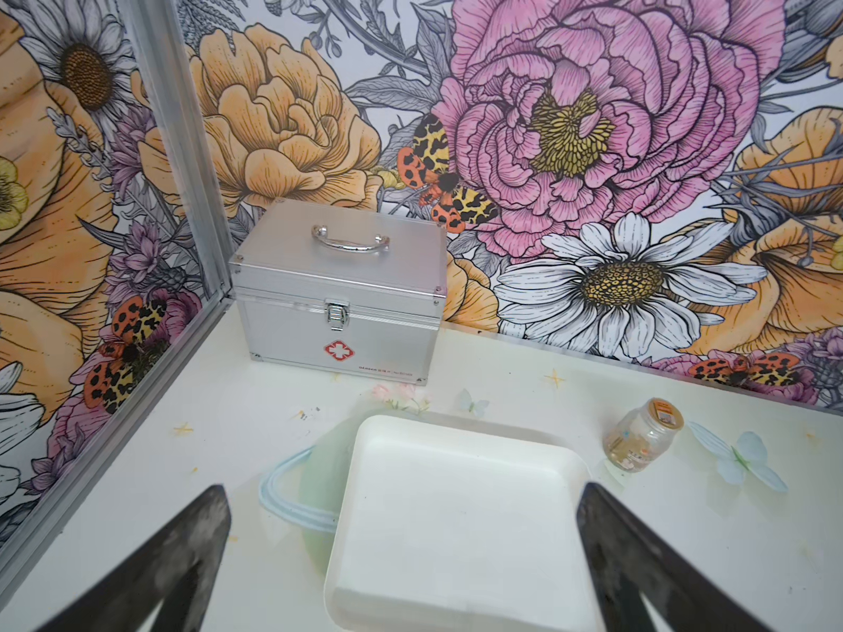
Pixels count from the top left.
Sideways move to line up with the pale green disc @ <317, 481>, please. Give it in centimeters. 10.3 cm to the left
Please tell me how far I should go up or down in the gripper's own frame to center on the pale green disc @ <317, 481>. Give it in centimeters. 25.9 cm down
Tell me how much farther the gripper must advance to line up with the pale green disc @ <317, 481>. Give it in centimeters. 21.3 cm
